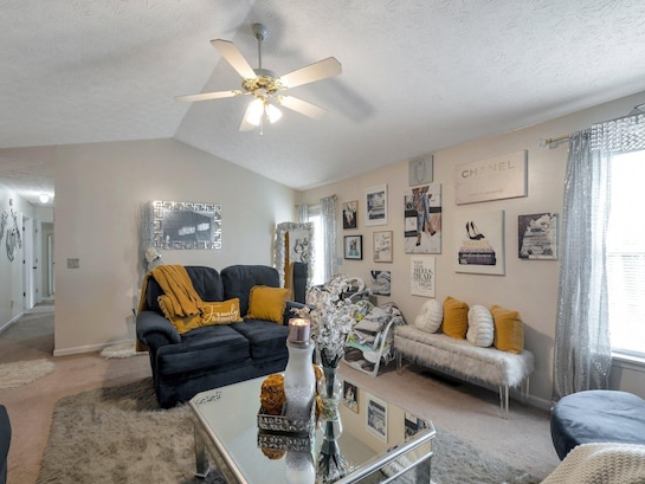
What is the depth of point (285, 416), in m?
1.47
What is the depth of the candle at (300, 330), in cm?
138.1
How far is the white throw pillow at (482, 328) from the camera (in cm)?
259.0
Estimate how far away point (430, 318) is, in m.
2.99
